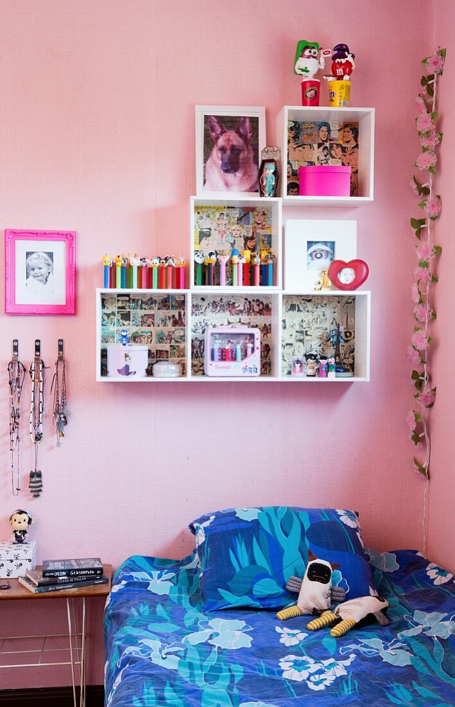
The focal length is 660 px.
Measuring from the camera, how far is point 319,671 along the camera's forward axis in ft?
5.85

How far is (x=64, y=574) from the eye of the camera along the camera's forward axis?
90.0 inches

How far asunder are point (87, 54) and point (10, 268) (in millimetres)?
851

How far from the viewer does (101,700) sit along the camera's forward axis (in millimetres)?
2555

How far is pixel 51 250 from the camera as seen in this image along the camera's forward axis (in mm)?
2467

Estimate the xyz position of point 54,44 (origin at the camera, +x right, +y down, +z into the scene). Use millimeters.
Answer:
(-643, -1147, 2459)

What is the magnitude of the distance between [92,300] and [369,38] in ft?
4.86

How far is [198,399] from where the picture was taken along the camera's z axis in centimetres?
258

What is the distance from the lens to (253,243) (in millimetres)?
2568

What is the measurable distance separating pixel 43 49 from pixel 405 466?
2.13 metres

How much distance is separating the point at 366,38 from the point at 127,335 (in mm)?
1484

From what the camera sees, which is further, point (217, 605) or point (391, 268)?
point (391, 268)

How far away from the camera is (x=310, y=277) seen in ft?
8.34

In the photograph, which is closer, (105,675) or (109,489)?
(105,675)

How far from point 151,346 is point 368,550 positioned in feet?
3.76

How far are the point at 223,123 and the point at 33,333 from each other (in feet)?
3.51

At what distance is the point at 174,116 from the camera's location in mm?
2521

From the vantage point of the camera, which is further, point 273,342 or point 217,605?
point 273,342

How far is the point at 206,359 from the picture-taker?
2432 millimetres

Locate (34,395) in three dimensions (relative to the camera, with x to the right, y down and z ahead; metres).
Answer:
(-0.72, 0.16, 2.46)

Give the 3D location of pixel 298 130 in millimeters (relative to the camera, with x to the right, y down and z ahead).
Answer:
(274, -863, 2570)
